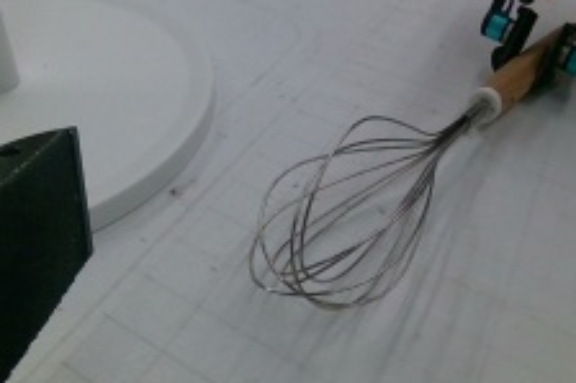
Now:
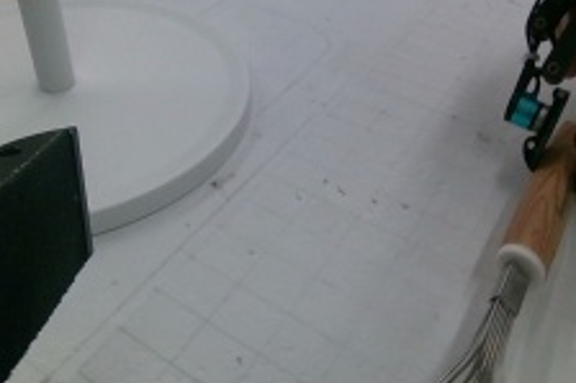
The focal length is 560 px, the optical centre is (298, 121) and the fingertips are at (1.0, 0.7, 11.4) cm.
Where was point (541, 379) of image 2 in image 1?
out of view
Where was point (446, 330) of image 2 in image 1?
[426, 350]
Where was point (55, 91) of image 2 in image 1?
out of view
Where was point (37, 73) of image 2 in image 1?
out of view
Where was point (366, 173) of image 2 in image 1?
[339, 175]
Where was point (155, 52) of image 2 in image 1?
[110, 46]
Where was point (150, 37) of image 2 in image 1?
[104, 29]
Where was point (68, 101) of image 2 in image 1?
[10, 103]
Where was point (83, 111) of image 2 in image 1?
[29, 114]
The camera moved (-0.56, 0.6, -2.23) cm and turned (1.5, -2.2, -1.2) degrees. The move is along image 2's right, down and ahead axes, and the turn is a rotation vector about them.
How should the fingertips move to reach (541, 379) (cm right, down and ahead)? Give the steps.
In image 1: out of view, so can't triangulate
Depth ≈ 19.6 cm
Right of the camera = (x − centre x) × depth / focal length = (541 − 298) × 19.6 / 560 = 8.5 cm
Down from the camera = (y − centre y) × depth / focal length = (379 − 121) × 19.6 / 560 = 9.0 cm
From the fingertips = (right, down, depth) − fingertips = (8.5, 9.0, 19.6) − (1.0, 0.7, 11.4) = (7.5, 8.3, 8.2) cm
Between the fingers? no
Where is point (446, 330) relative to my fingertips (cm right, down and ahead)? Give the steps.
In image 1: (426, 350)
Lens distortion: small
Corrected for the turn = (426, 350) rotated by (-1.5, 2.2, 1.2) degrees = (445, 373)
Shift in y = 373 − 330 = 43 px
Pixels from centre = 373 − 121 = 252 px
Depth = (focal length × move down − pixels from centre × move ahead) / shift = (560 × 0.6 − 252 × (-2.23)) / 43 = (336 − (-561.96)) / 43 = 897.96 / 43 = 20.9 cm
Right of the camera = (x − centre x) × depth / focal length = (446 − 298) × 20.9 / 560 = 5.5 cm
Down from the camera = (y − centre y) × depth / focal length = (330 − 121) × 20.9 / 560 = 7.8 cm
From the fingertips = (right, down, depth) − fingertips = (5.5, 7.8, 20.9) − (1.0, 0.7, 11.4) = (4.5, 7.1, 9.5) cm
Between the fingers? no
